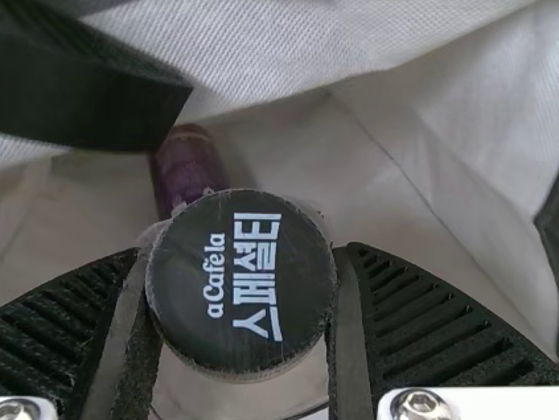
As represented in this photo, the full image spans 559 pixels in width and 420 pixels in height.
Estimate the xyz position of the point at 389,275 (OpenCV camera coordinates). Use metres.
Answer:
(0.022, 0.013, 0.104)

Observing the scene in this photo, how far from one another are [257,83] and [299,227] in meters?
0.070

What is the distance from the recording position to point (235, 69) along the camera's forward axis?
0.497 feet

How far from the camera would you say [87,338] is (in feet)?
0.283

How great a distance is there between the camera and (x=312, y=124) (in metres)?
0.474

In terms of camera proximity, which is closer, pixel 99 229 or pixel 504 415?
pixel 504 415

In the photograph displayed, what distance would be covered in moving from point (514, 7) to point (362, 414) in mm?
121

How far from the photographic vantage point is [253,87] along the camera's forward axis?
0.157 m

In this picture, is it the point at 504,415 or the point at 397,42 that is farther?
the point at 397,42

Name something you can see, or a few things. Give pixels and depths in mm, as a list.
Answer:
- purple can (185, 168): 391 mm

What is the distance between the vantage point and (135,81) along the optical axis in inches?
4.90

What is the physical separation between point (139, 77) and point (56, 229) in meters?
0.336

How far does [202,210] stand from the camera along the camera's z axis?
10.0 cm

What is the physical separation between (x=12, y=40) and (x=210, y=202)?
0.052 metres

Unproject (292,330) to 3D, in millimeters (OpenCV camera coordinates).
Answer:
(2, 23, 96)

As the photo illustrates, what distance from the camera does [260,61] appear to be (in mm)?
151

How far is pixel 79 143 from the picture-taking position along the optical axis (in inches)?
4.87
